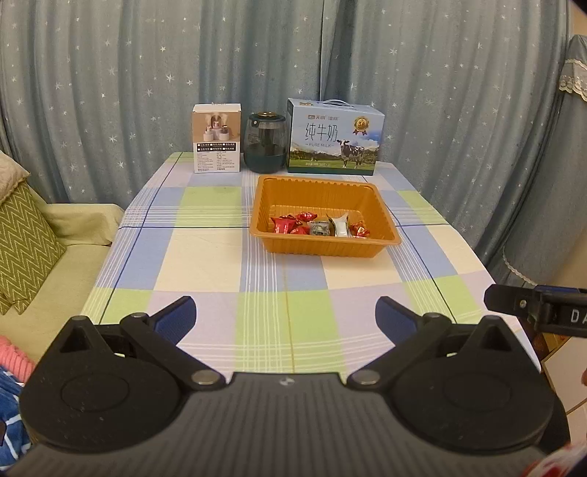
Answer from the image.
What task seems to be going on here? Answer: The gripper seems to be about to pick up or sort the small wrapped items in the tray.
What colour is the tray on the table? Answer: The tray is orange.
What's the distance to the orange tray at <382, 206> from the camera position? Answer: 557mm
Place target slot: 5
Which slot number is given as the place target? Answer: The place target is slot 5.
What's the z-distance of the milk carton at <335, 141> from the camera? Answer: 756mm
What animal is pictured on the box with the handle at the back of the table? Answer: A black and white cow is pictured on the box.
